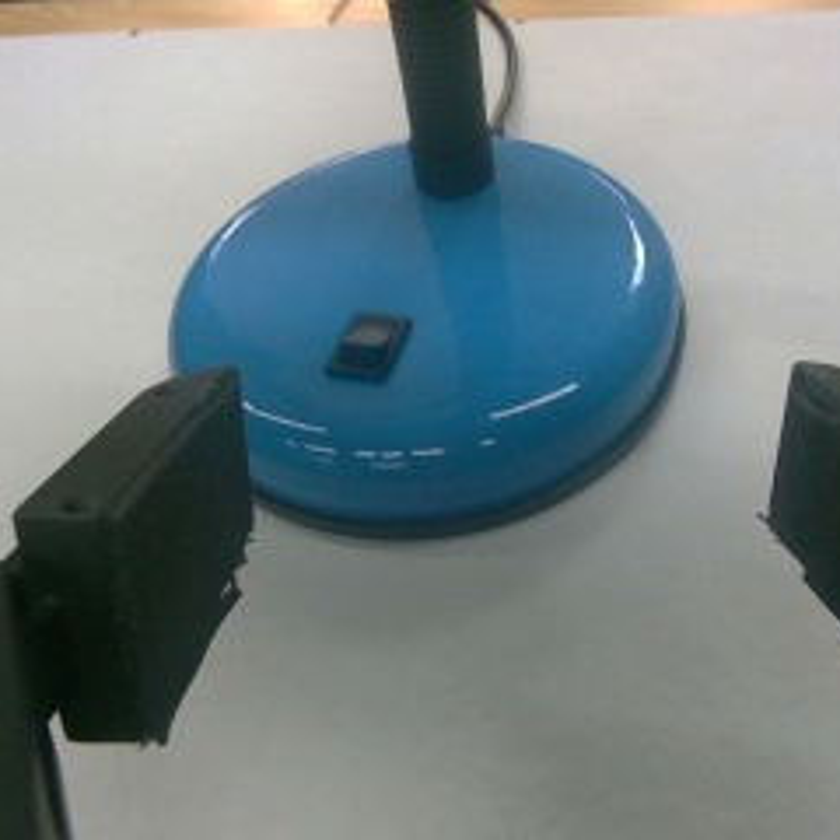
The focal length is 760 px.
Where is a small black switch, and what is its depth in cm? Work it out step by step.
Pixel: (365, 344)
Opposite edges: (343, 333), (393, 358)
Size in pixels = √((393 - 343)² + (358 - 333)²) = 56 px
Physical size ≈ 1.4 cm
Distance = focal length × physical size / size in pixels = 760 × 1.4 / 56 = 19.0 cm
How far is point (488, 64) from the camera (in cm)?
32.6
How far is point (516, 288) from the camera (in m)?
0.194
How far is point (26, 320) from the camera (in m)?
0.251
